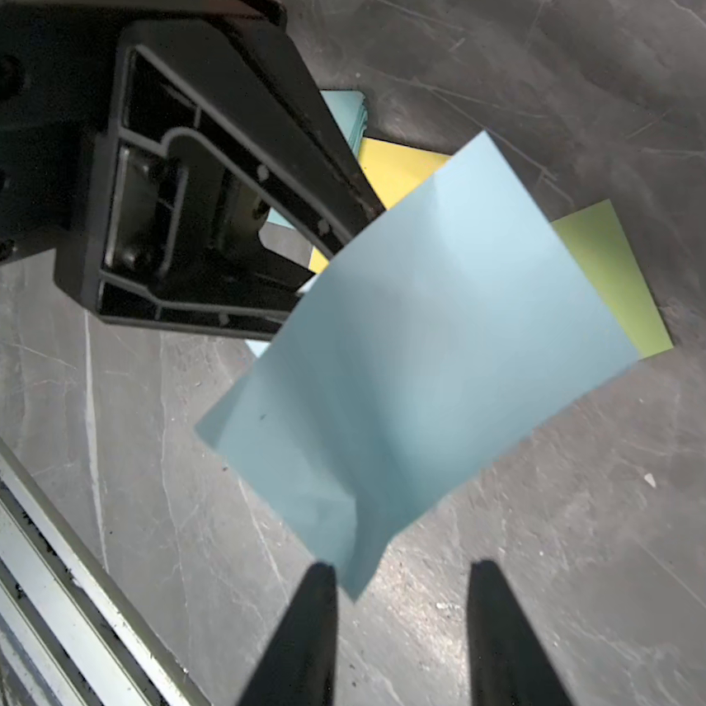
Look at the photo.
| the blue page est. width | 2 inches. |
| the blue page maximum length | 3 inches. |
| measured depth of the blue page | 5 inches. |
